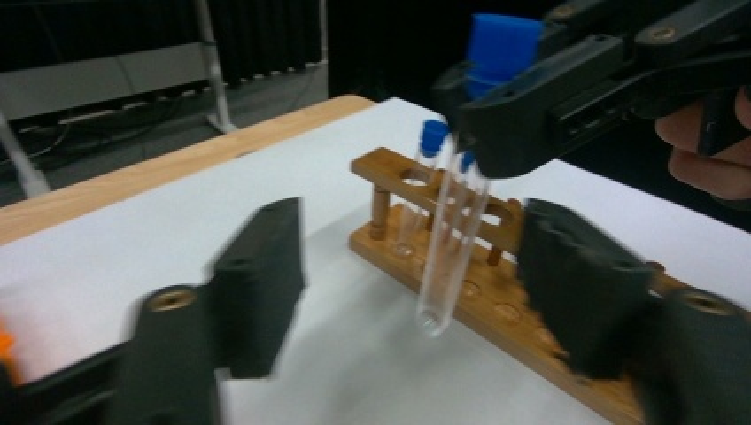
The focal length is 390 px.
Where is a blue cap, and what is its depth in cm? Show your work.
Position in the image: (503, 38)
Endpoints: (468, 46), (533, 57)
Span in the image = sqrt((533 - 468)^2 + (57 - 46)^2) = 66 px
True span ≈ 1.7 cm
Distance = focal length * true span / span in the image = 390 * 1.7 / 66 = 10.0 cm
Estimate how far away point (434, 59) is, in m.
1.183
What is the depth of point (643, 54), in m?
0.092
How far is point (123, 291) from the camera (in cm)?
28.0
